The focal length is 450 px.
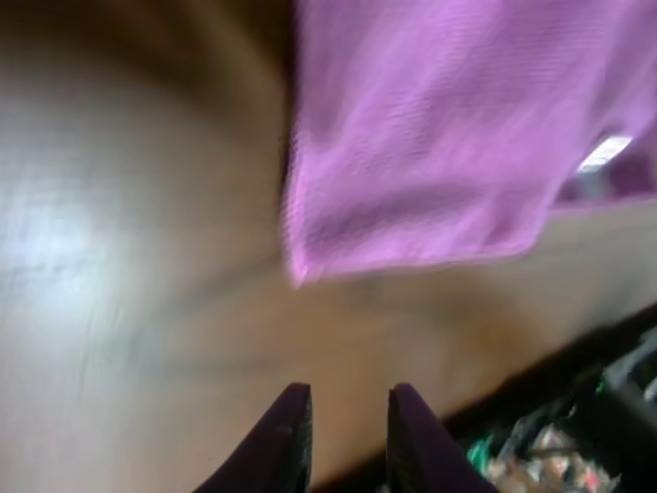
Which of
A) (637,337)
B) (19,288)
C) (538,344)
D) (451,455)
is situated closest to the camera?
(451,455)

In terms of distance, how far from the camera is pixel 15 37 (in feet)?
0.309

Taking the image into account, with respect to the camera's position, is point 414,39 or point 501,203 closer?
point 414,39

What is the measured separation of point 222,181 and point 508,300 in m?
0.214

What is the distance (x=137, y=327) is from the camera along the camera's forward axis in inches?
5.85

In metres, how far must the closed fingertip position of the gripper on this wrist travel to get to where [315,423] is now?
0.157

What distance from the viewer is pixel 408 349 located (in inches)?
9.77

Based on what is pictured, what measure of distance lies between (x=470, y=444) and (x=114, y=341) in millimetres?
285

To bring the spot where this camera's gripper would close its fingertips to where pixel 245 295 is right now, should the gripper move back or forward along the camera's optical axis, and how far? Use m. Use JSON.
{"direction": "forward", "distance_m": 0.070}

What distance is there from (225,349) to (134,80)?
0.104 m

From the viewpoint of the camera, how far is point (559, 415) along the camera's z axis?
1.268 ft

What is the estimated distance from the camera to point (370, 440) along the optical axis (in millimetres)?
284

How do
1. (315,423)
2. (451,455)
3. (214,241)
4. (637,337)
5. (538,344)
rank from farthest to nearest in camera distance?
(637,337), (538,344), (315,423), (214,241), (451,455)

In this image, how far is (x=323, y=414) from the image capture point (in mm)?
238

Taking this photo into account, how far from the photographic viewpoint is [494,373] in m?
0.336

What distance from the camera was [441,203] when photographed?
18.1cm

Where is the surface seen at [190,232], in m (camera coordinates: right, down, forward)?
(-0.043, -0.004, 0.140)

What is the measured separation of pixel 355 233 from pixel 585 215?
0.607 ft

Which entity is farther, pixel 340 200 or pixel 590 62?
pixel 590 62

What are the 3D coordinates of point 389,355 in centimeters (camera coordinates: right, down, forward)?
(3.3, 5.9, 24.0)

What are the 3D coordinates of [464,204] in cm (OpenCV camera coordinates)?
(5.8, -1.8, 18.7)

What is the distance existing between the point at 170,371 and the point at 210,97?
0.102 m

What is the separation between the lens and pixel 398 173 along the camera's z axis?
0.165 m

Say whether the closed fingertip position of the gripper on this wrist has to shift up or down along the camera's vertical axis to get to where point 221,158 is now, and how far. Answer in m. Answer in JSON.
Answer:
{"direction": "up", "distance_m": 0.060}

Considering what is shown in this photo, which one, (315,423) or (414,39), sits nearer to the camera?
(414,39)

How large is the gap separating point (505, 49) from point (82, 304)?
0.536 feet

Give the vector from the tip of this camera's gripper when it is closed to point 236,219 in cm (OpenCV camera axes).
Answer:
(-3.2, -4.3, 5.0)
